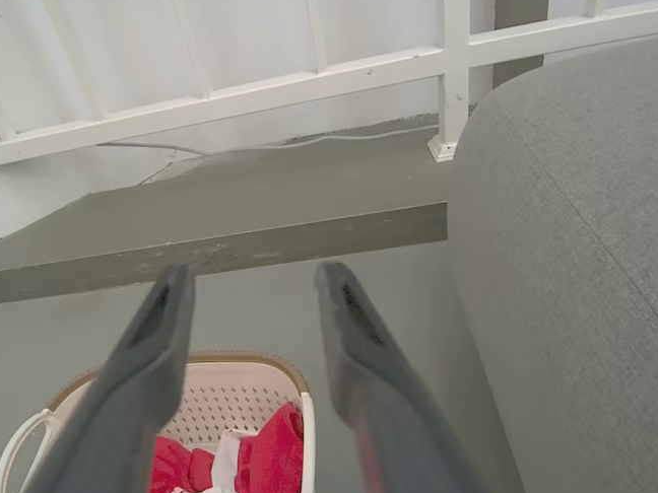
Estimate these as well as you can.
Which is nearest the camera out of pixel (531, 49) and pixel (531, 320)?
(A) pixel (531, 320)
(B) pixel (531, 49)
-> (A)
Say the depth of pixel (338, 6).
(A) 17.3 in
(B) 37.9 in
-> (B)
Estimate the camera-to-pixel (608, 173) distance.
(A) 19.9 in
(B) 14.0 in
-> (B)
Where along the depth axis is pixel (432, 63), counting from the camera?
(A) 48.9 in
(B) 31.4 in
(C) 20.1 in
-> (B)
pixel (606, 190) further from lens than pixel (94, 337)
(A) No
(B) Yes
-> (A)
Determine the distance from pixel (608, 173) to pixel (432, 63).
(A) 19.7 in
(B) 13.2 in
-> (A)
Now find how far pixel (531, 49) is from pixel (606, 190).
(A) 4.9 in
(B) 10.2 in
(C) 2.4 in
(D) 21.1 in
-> (D)
